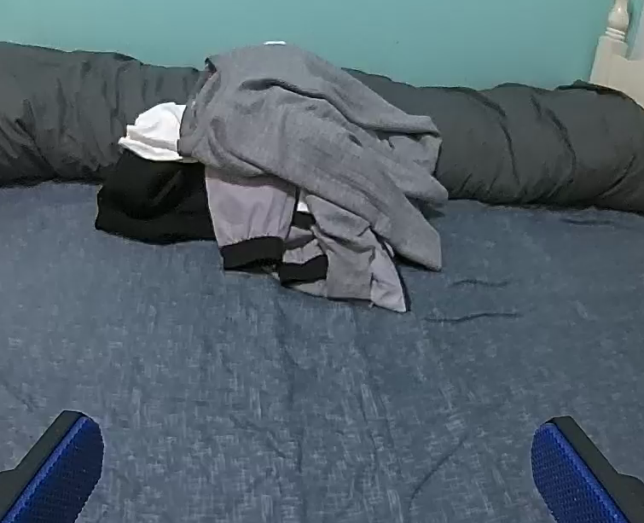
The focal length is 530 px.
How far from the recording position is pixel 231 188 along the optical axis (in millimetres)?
803

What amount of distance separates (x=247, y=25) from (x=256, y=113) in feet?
1.644

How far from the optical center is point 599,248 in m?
1.013

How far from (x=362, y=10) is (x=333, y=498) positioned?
1.109 metres

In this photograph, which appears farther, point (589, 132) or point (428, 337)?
point (589, 132)

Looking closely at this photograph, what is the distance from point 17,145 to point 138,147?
0.238 meters

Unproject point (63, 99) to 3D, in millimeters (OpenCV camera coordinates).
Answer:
(-497, -312, 891)

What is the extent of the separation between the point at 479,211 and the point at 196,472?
82.8 cm

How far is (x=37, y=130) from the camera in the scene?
0.845 meters

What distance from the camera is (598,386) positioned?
0.689 m

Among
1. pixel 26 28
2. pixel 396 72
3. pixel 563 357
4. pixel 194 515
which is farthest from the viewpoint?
pixel 396 72

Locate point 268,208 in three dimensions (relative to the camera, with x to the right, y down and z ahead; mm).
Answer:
(-83, -81, 804)

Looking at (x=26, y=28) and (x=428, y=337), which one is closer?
(x=428, y=337)

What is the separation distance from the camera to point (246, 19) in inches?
45.41

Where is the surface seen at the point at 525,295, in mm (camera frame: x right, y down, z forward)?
(352, 59, 860)

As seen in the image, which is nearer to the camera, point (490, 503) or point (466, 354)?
point (490, 503)

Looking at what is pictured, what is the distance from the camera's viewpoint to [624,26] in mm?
1181

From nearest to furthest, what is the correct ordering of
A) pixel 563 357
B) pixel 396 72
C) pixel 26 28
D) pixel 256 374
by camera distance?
pixel 256 374 < pixel 563 357 < pixel 26 28 < pixel 396 72

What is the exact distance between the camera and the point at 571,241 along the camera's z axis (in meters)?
1.037

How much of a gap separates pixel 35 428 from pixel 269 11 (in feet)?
3.408

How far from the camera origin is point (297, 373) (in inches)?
25.74

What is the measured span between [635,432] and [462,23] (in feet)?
3.545

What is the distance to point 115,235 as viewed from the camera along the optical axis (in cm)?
82.8
